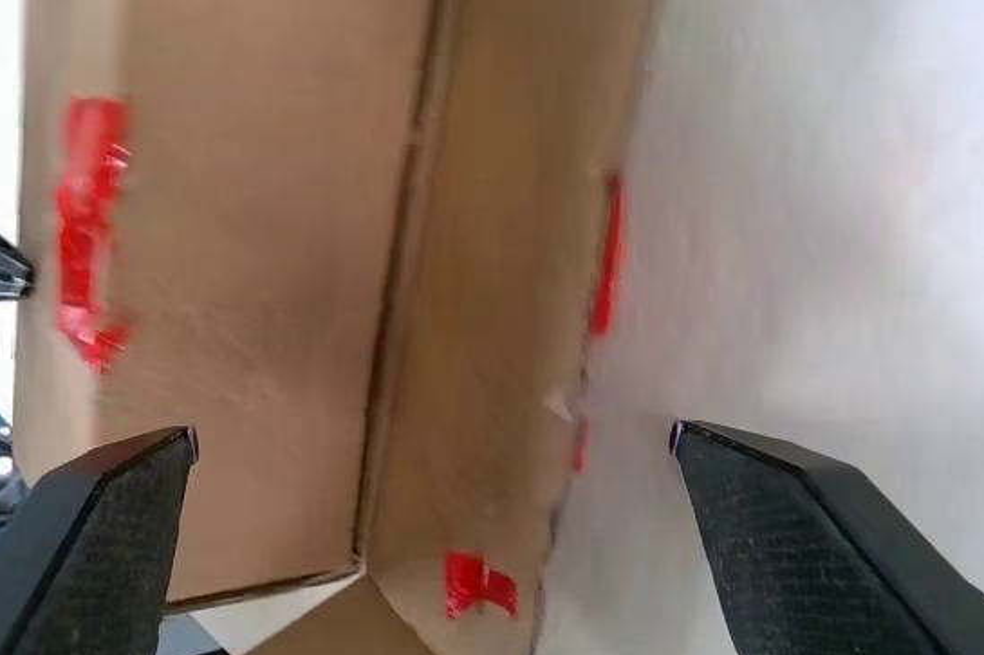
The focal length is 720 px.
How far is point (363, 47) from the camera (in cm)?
12.1
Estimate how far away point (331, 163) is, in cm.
12.4
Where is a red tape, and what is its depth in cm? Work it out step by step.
Location: (85, 193)
Endpoints: (92, 98), (92, 367)
Size in the image = 367 − 98 = 269 px
True size ≈ 4.0 cm
Distance from the camera = focal length × true size / size in the image = 720 × 4.0 / 269 = 10.7 cm
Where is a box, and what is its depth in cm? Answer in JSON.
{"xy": [347, 161], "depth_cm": 12.6}
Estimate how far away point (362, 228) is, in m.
0.13
